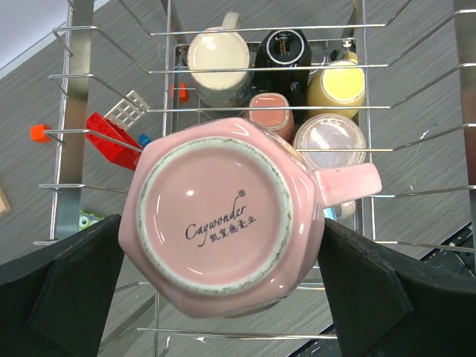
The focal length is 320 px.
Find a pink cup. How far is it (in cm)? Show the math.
Location: (219, 234)
Endpoints: (131, 187), (317, 252)
Size in pixels = sqrt((317 - 131)^2 + (252 - 187)^2) = 197 px
True size ≈ 6.7 cm
Depth = focal length * true size / size in pixels = 320 * 6.7 / 197 = 10.9 cm
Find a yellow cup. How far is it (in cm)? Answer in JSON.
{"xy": [338, 83], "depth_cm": 39.8}
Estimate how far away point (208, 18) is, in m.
0.590
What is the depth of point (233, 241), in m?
0.103
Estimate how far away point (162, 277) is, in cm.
10.2
